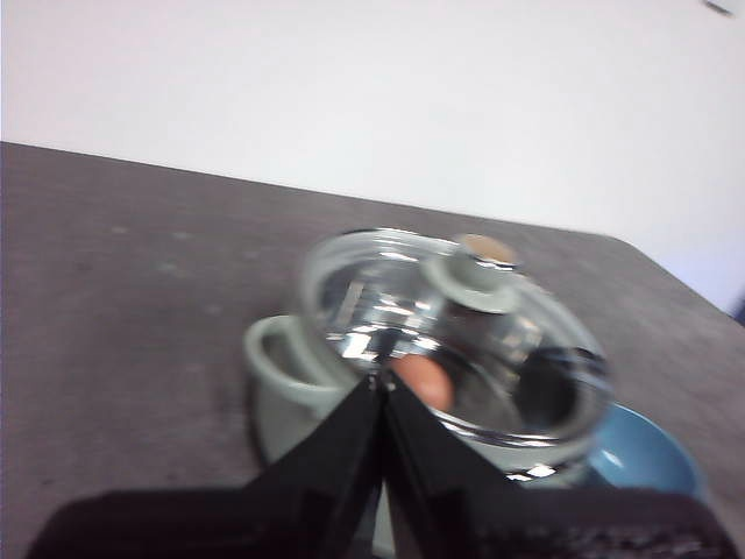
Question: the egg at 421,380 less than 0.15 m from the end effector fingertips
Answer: nope

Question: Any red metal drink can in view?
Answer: nope

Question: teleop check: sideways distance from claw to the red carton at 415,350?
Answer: not in the image

